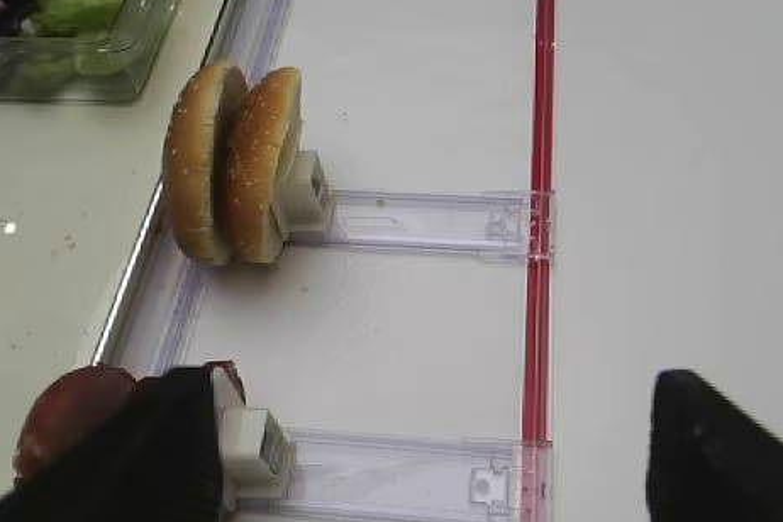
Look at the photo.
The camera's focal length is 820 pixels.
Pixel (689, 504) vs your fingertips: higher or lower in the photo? Lower
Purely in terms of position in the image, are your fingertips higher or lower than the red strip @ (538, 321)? Lower
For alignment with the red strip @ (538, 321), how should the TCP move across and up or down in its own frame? Right by 5 cm; down by 11 cm
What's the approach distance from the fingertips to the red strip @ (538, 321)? 23 cm
